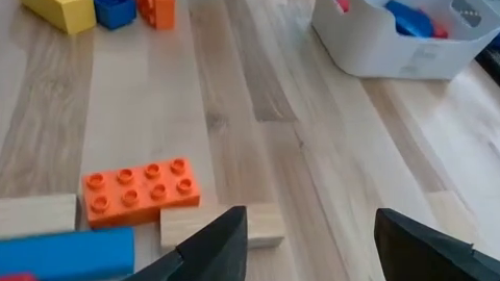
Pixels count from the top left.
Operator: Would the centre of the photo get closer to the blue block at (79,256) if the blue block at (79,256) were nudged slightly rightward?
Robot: Yes
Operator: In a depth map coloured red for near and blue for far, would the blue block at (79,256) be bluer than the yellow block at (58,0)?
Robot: No
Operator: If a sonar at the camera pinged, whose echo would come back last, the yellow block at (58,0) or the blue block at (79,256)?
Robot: The yellow block
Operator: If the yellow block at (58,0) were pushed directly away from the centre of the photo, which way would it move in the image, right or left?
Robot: Left
